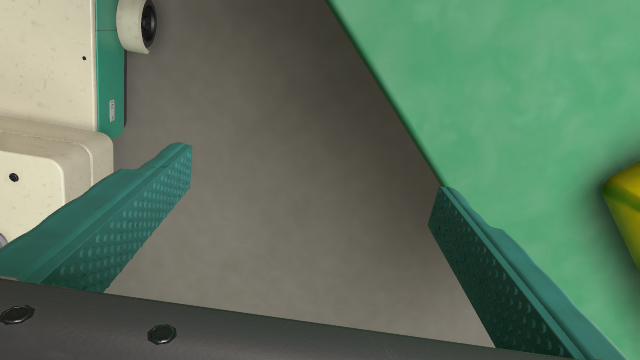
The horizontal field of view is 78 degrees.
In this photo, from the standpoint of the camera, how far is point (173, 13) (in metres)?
1.011

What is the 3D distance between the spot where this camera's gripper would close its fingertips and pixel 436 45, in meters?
0.199

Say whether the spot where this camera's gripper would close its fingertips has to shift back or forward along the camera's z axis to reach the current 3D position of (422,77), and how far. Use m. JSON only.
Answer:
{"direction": "forward", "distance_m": 0.134}

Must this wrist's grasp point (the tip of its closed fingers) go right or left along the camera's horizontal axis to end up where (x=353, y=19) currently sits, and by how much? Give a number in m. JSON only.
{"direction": "right", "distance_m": 0.030}

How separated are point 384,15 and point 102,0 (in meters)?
0.760

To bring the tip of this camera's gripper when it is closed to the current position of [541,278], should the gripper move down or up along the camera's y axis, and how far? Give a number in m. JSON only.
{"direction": "down", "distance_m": 0.029}

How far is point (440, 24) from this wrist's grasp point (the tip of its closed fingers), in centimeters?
20.6

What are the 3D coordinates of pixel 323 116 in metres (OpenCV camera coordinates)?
(0.010, -0.179, 1.110)

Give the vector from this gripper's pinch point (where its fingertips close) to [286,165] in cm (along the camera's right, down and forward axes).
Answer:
(-9.6, -4.6, 95.2)

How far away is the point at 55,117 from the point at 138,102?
0.782ft

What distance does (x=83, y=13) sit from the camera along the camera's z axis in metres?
0.808

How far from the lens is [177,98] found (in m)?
1.088

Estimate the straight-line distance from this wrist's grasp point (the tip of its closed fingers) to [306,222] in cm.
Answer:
102.9

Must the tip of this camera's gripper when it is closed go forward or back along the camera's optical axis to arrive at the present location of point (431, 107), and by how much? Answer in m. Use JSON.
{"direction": "forward", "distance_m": 0.144}

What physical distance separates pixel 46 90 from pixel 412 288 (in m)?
1.159

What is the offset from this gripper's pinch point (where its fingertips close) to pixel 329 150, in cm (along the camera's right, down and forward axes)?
(3.0, -8.9, 93.7)

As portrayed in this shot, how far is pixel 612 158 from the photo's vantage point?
1.216 ft

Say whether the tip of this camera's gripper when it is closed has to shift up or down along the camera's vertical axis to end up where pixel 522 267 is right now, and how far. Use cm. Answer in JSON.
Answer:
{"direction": "down", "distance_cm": 2.7}

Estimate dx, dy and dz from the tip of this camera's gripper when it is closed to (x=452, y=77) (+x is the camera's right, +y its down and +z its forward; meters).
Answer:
(0.118, -0.093, 0.134)

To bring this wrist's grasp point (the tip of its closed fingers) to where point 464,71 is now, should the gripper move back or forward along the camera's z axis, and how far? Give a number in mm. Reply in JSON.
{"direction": "forward", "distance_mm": 133}
